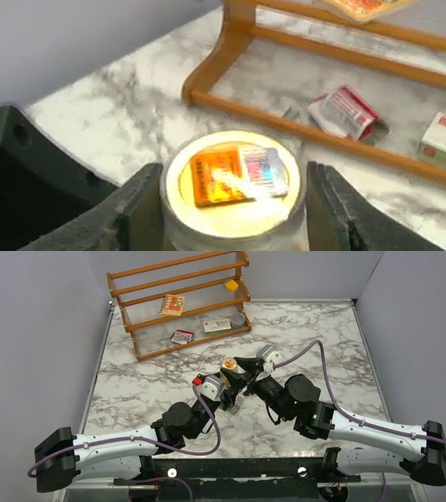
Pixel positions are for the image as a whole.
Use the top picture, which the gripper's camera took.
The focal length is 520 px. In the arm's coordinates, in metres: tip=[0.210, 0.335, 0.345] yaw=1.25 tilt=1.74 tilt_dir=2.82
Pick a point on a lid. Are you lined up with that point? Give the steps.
Lid: pixel (234, 175)
Where the gripper would land if it went straight down: (237, 174)
Gap right in the image ~ 0.000 m
Gap up in the image ~ -0.006 m
Image right, in the arm's axes = (cos(yaw), sin(yaw)) = (cos(1.25), sin(1.25)) = (0.315, 0.949)
Image up, in the arm's axes = (-sin(yaw), cos(yaw)) = (-0.949, 0.315)
Move = gap right * image right + gap up * image up = 0.000 * (0.315, 0.949) + (-0.006) * (-0.949, 0.315) = (0.006, -0.002) m
New position = tip + move = (0.210, 0.335) + (0.006, -0.002) = (0.216, 0.333) m
Length of the move = sqrt(0.006**2 + (-0.002)**2) = 0.006 m
Lined up (within 0.02 m)? 0.006 < 0.02, so yes
